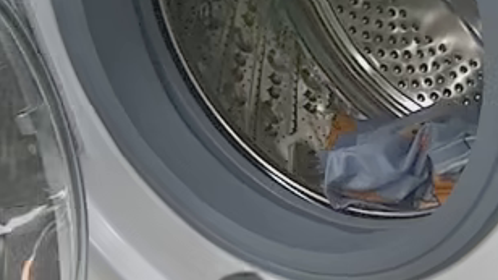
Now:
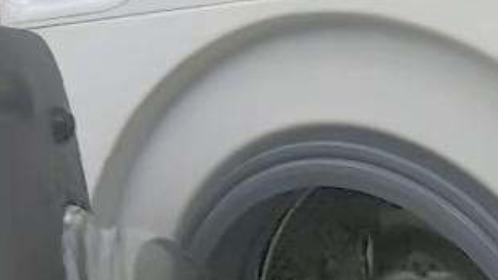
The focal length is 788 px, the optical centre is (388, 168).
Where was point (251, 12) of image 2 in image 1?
out of view
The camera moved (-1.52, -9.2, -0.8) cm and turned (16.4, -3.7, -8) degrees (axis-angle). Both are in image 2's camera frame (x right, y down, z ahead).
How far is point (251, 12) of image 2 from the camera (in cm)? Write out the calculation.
Match in image 1: out of view, so can't triangulate
Depth by eye ≈ 39.8 cm
